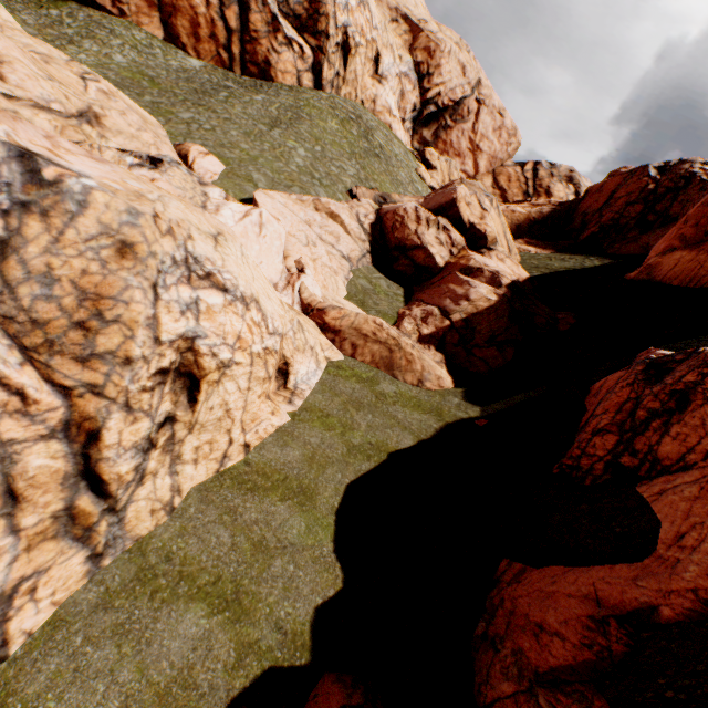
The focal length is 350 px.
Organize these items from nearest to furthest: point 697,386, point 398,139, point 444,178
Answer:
point 697,386
point 398,139
point 444,178

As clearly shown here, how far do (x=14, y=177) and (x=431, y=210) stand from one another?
23917mm

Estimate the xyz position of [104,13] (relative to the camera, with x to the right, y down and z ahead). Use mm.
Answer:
(-22451, -30615, 31859)

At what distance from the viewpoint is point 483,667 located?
761 centimetres

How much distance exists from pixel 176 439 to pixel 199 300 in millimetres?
3495

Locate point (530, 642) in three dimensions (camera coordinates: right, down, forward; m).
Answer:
(3.57, 5.83, 7.16)

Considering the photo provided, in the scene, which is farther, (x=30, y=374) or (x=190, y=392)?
(x=190, y=392)

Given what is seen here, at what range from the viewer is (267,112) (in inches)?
1254

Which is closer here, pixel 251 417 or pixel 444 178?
pixel 251 417

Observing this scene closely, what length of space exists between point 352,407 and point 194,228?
8.17m

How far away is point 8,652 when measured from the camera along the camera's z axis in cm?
650

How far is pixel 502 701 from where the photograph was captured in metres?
6.86

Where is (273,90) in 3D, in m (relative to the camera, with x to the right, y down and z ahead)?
(-8.21, -27.02, 36.25)

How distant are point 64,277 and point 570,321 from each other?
2193 centimetres

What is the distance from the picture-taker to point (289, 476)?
10742 mm

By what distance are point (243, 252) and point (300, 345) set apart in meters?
4.01

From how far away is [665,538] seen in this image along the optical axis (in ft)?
23.8

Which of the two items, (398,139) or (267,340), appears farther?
(398,139)

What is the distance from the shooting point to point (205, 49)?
3522cm

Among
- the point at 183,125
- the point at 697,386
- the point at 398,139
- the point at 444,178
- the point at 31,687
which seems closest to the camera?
the point at 31,687

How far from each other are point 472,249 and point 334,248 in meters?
11.2

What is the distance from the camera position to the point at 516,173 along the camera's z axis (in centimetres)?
6556

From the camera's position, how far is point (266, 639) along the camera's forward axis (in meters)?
7.65
